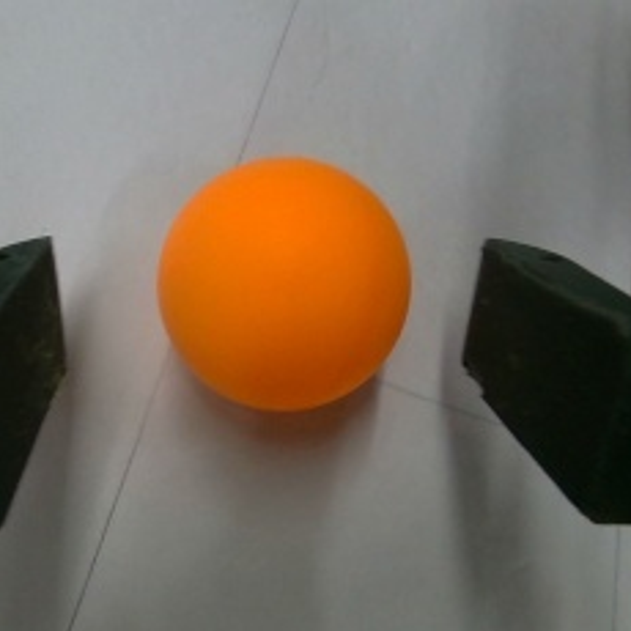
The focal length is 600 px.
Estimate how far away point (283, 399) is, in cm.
8.8
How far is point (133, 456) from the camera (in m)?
0.104
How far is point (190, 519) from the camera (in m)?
0.102
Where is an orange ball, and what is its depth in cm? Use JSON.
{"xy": [286, 256], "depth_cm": 7.9}
